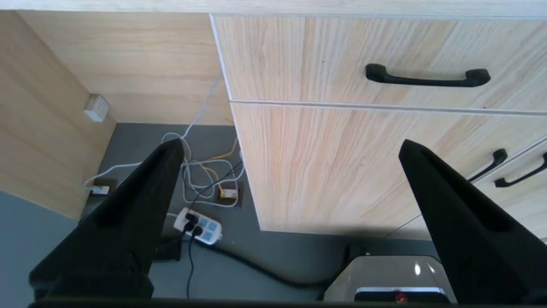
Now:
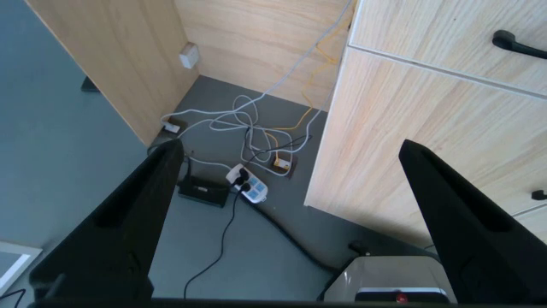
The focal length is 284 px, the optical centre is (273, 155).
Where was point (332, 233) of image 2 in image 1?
[297, 250]
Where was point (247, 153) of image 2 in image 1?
[190, 194]
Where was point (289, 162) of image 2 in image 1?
[235, 190]
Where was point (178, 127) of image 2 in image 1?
[107, 188]
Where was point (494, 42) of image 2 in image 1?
[368, 76]
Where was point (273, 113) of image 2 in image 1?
[206, 143]
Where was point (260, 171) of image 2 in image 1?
[208, 209]
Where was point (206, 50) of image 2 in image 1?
[114, 98]
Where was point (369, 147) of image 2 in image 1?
[297, 177]
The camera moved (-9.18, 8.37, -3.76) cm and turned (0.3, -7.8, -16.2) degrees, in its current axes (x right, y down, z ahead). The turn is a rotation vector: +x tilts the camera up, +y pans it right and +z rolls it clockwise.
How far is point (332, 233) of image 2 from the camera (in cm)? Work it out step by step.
In image 1: (297, 250)
Lens distortion: small
With the camera's turn undone = (297, 250) rotated by (-0.3, 7.8, 16.2) degrees = (308, 261)
Disparity in y = 261 - 233 = 28 px
Pixels from centre = 261 - 155 = 106 px
Depth = (focal length * move down - pixels from centre * move ahead) / disparity = (284 * 8.37 - 106 * (-3.76)) / 28 = (2377.08 - (-398.56)) / 28 = 2775.64 / 28 = 99.1 cm
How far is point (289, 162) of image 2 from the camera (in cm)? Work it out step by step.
In image 1: (235, 190)
Lens distortion: small
With the camera's turn undone = (235, 190) rotated by (-0.3, 7.8, 16.2) degrees = (265, 185)
Disparity in x = 265 - 289 = -24 px
Pixels from centre = 265 - 273 = -8 px
Depth = (focal length * move right - pixels from centre * move ahead) / disparity = (284 * (-9.18) - (-8) * (-3.76)) / (-24) = (-2607.12 - 30.08) / (-24) = -2637.2 / (-24) = 109.9 cm
